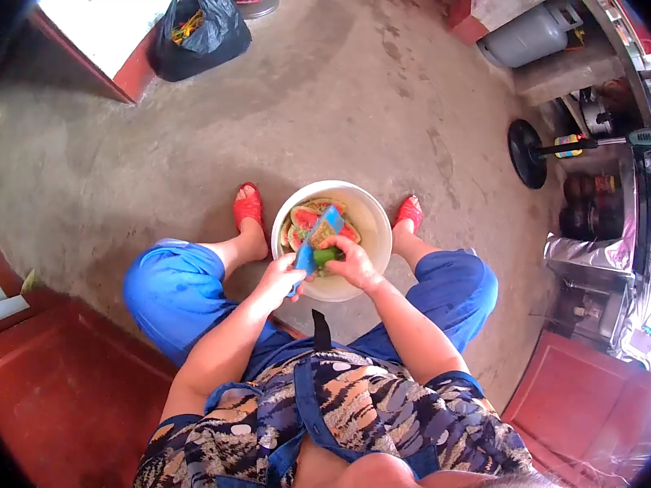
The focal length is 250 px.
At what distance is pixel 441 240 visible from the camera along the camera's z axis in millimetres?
885

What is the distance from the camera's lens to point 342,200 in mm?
728

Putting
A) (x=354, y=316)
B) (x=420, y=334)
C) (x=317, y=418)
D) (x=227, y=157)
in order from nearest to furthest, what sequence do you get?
(x=317, y=418)
(x=420, y=334)
(x=227, y=157)
(x=354, y=316)

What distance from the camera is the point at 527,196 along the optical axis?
3.245 feet

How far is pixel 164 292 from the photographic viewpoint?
0.324m

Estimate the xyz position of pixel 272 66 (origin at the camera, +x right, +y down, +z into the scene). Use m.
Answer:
(-0.184, -0.605, 0.684)

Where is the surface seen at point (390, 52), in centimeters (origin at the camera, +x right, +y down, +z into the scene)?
(26.1, -79.5, 78.4)

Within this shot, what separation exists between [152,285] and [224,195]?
449 mm

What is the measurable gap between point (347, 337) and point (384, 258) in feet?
1.280

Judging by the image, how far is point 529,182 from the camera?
38.78 inches

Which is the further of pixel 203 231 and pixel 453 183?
pixel 453 183

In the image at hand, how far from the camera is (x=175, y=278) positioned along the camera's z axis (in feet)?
1.137

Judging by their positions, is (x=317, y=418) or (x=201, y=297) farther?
(x=201, y=297)

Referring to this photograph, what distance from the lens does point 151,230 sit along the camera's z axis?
2.268ft

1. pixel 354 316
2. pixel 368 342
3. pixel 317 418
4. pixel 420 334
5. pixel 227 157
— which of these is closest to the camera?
pixel 317 418

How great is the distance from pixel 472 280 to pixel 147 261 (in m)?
0.572

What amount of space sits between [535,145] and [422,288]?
1291 millimetres

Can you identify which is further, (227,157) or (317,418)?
(227,157)

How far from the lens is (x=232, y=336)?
0.346 meters

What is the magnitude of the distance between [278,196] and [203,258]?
366mm

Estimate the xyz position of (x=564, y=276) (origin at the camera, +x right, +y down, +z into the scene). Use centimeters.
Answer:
(161.5, 22.2, 109.4)

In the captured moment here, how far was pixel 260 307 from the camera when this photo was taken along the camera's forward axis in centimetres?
40.1

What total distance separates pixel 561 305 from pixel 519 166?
3.510 ft
